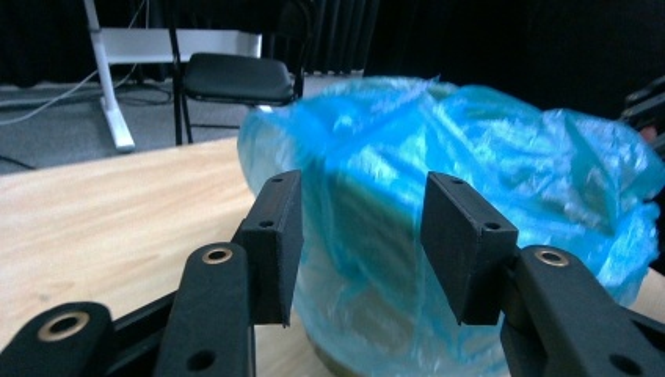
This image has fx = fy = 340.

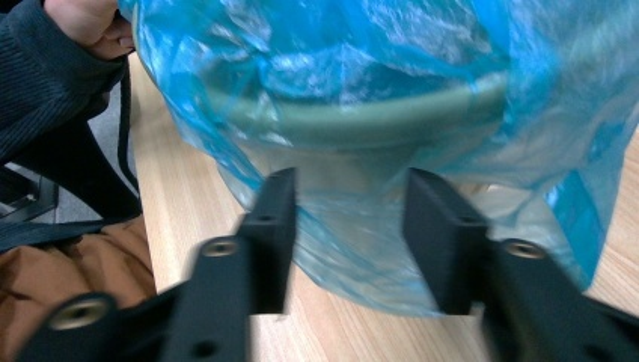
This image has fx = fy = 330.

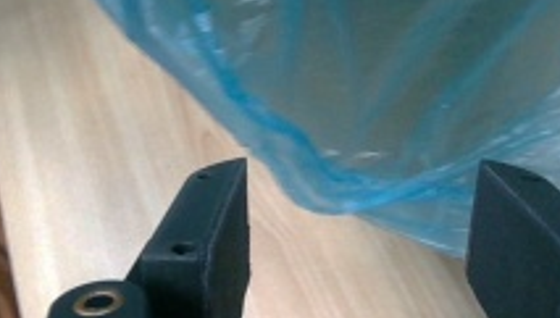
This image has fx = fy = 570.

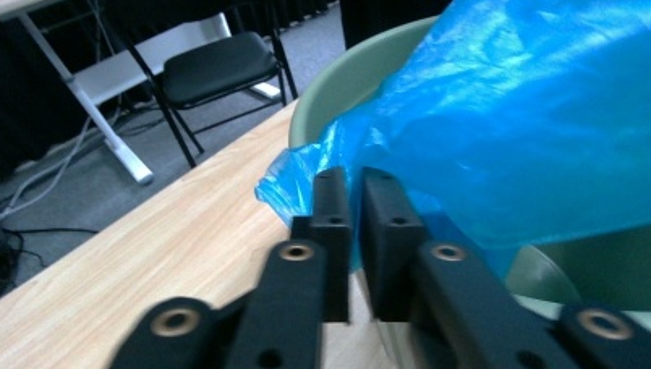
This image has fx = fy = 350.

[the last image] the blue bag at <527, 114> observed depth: 0.10 m
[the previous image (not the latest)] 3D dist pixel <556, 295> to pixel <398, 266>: 0.19 m
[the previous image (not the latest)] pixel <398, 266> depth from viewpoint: 0.26 m
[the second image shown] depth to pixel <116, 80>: 0.34 m
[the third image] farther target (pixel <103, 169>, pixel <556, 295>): pixel <103, 169>
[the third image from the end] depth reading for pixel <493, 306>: 0.07 m
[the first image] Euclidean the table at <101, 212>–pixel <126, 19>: 1.72 m
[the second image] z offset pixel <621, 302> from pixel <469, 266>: 0.14 m
